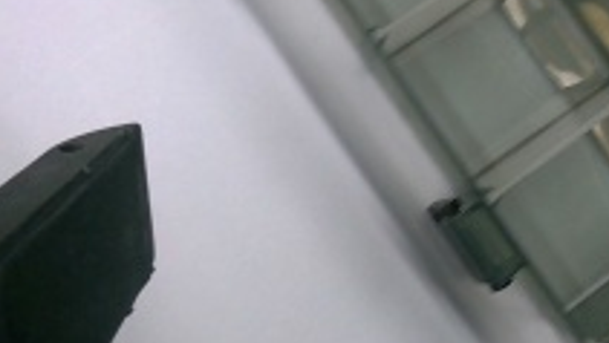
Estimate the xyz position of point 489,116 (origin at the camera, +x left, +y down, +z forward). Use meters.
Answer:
(-0.057, -0.017, 0.189)

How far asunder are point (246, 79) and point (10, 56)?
7.1 centimetres

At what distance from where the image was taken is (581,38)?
0.613 feet

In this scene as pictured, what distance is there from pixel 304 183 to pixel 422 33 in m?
0.06

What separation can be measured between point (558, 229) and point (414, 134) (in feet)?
0.17

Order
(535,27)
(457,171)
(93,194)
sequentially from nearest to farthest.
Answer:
1. (93,194)
2. (457,171)
3. (535,27)

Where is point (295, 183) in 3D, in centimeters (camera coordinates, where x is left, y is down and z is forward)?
(0.2, 0.3, 19.2)

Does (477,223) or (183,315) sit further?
(183,315)

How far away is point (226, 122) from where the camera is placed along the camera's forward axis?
19.3 cm

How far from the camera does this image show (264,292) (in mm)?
192

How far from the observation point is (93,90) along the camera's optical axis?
0.20 metres

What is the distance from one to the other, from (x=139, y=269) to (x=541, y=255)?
0.441ft

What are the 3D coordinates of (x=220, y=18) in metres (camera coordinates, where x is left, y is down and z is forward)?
(0.025, -0.047, 0.194)

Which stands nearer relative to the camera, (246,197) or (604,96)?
(604,96)

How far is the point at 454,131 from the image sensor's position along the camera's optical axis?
18.9cm

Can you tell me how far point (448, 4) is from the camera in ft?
0.55

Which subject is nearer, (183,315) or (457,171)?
(457,171)

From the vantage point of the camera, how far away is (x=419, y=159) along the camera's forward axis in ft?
0.62

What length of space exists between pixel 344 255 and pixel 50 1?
0.389 ft

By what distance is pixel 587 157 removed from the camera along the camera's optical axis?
0.19 metres

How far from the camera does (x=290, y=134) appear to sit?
19.2 centimetres

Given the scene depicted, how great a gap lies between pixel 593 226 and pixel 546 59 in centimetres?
5.4

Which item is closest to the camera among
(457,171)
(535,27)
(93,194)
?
(93,194)
